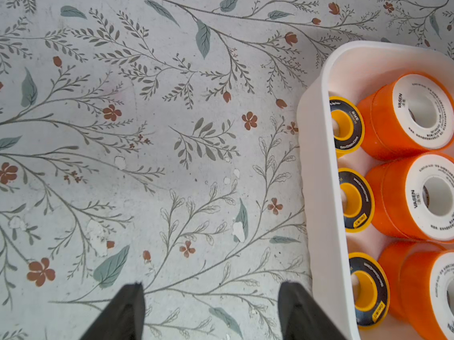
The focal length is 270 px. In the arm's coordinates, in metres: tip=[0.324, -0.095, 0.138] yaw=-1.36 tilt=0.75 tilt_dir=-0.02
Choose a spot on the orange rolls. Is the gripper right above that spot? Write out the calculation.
Orange rolls: at (436, 194)
Spot straight below the gripper: (185, 254)
Gap right in the picture ≈ 0.221 m
Gap up in the picture ≈ 0.046 m
Picture right, in the arm's axes = (cos(yaw), sin(yaw)) = (cos(-1.36), sin(-1.36)) = (0.209, -0.978)
Picture up, in the arm's axes = (-sin(yaw), cos(yaw)) = (0.978, 0.209)
Move = gap right * picture right + gap up * picture up = 0.221 * (0.209, -0.978) + 0.046 * (0.978, 0.209) = (0.091, -0.207) m
Goal = tip + move = (0.324, -0.095) + (0.091, -0.207) = (0.415, -0.302) m
Distance to move = sqrt(0.091^2 + (-0.207)^2) = 0.226 m
Lined up (within 0.02 m)? 0.226 >= 0.02, so no
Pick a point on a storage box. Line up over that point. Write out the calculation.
Storage box: at (310, 199)
Spot straight below the gripper: (185, 254)
Gap right in the picture ≈ 0.103 m
Gap up in the picture ≈ 0.041 m
Picture right, in the arm's axes = (cos(yaw), sin(yaw)) = (cos(-1.36), sin(-1.36)) = (0.209, -0.978)
Picture up, in the arm's axes = (-sin(yaw), cos(yaw)) = (0.978, 0.209)
Move = gap right * picture right + gap up * picture up = 0.103 * (0.209, -0.978) + 0.041 * (0.978, 0.209) = (0.062, -0.092) m
Goal = tip + move = (0.324, -0.095) + (0.062, -0.092) = (0.386, -0.187) m
Distance to move = sqrt(0.062^2 + (-0.092)^2) = 0.111 m
Lined up to begin with (within 0.02 m)? 0.111 >= 0.02, so no
